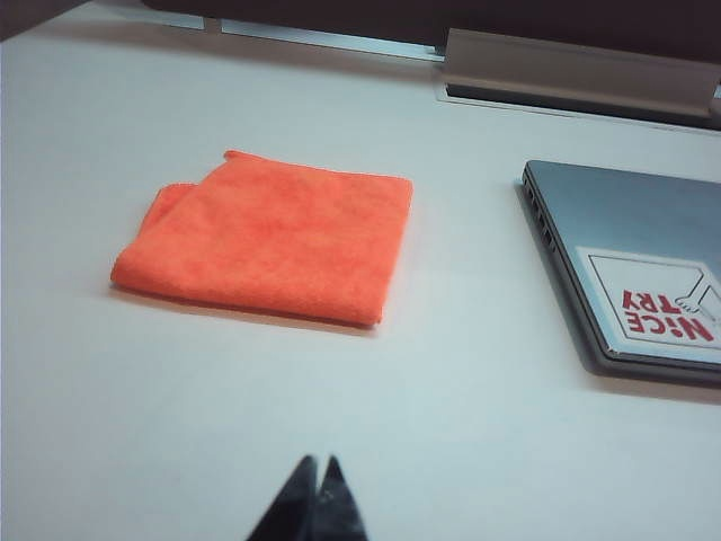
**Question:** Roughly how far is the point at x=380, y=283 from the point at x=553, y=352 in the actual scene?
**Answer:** Around 108 mm

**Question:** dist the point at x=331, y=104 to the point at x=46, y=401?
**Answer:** Around 416 mm

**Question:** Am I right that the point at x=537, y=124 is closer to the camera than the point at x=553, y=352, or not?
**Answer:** No

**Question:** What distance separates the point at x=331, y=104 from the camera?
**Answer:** Around 554 mm

